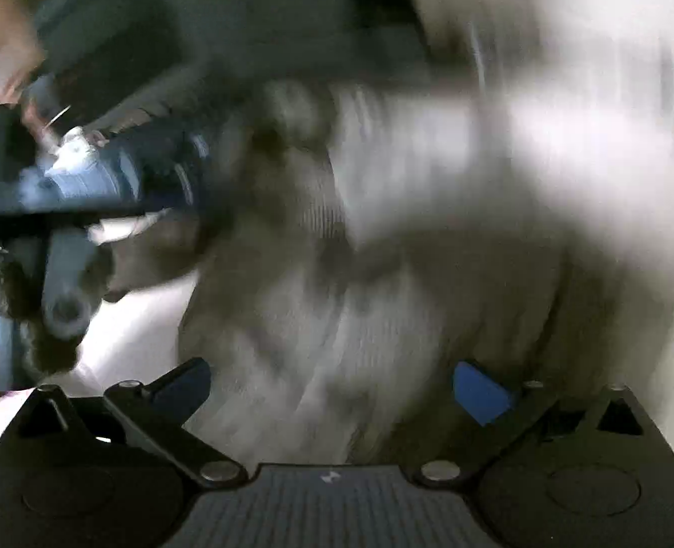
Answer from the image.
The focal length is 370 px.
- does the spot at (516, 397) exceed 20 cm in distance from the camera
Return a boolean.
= false
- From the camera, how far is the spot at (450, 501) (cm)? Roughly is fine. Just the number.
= 5
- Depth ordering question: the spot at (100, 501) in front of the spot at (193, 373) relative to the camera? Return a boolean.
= true
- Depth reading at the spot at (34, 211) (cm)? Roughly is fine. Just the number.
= 16
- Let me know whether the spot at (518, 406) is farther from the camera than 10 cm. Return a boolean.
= false
